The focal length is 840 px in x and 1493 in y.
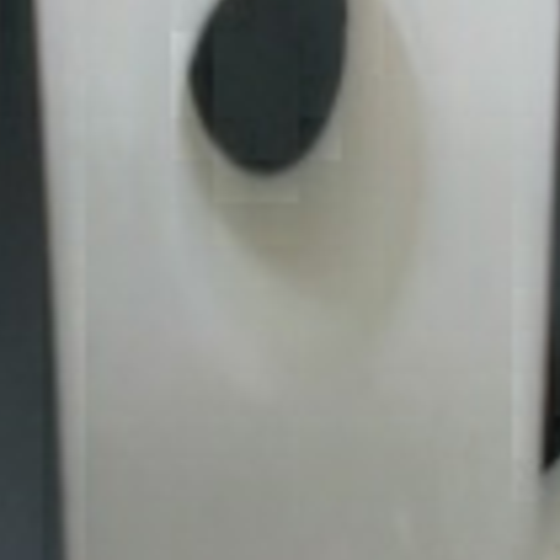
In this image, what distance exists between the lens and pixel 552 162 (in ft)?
0.71

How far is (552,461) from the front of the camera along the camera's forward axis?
0.23 metres

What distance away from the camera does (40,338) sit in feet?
0.66

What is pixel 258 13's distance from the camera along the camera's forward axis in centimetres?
19.7

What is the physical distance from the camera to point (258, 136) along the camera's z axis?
201 millimetres

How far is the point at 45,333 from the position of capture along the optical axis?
0.657ft

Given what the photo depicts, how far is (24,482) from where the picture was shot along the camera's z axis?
20.5 centimetres
